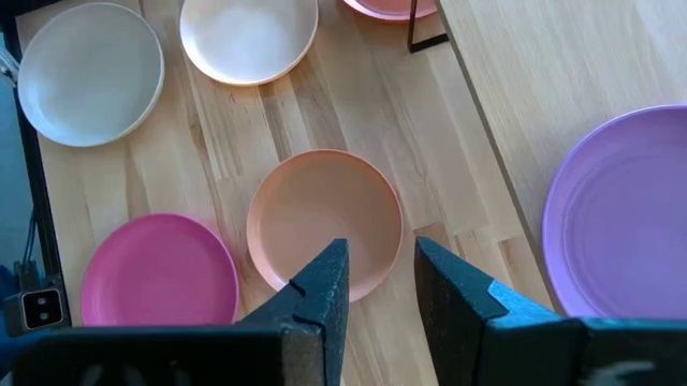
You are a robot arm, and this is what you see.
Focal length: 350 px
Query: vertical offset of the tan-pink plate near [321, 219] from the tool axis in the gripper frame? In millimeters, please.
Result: The gripper should go 125 millimeters down.
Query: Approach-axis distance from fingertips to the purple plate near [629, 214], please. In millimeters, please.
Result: It's 145 millimeters.
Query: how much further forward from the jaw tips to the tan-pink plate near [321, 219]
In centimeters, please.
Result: 29.7 centimeters ahead.
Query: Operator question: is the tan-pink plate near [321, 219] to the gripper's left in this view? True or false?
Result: true
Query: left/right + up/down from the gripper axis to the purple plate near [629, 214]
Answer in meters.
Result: It's 0.202 meters to the right and 0.052 meters down in the gripper's frame.
